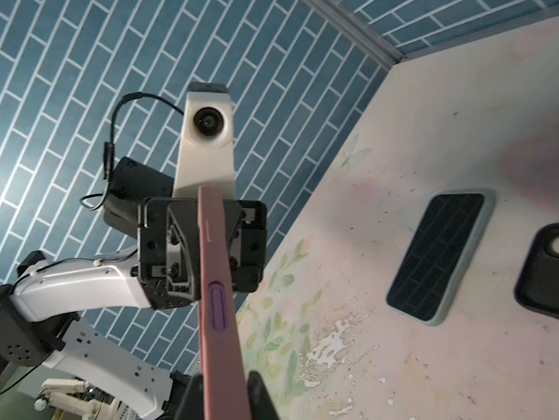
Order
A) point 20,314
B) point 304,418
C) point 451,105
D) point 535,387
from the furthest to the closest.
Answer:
point 451,105 → point 304,418 → point 20,314 → point 535,387

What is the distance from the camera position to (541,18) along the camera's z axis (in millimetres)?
488

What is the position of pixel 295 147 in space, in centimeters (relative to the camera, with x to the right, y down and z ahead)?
(3.1, -14.3, 79.1)

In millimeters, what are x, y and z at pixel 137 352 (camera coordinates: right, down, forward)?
(-398, 373, 805)

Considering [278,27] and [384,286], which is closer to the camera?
[384,286]

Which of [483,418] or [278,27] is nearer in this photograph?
[483,418]

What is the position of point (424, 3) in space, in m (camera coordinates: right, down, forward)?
(0.244, -0.338, 0.602)

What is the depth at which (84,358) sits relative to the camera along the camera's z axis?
0.391 metres

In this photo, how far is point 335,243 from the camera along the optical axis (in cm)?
58.7

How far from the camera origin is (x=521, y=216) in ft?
1.177

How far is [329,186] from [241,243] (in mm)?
518

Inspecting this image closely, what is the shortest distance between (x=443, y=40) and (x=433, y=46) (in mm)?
17

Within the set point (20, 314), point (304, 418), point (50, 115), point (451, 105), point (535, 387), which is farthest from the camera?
point (50, 115)

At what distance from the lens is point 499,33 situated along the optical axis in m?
0.535

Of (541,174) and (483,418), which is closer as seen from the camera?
(483,418)

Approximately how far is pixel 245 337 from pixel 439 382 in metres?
0.435

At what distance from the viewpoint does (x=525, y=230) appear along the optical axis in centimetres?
34.9

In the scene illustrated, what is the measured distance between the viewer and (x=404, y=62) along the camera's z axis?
713mm

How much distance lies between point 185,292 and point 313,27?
0.710 meters

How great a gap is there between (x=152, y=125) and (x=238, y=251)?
0.572m

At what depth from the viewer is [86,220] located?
686mm

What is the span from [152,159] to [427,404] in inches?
25.21

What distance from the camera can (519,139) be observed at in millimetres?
406
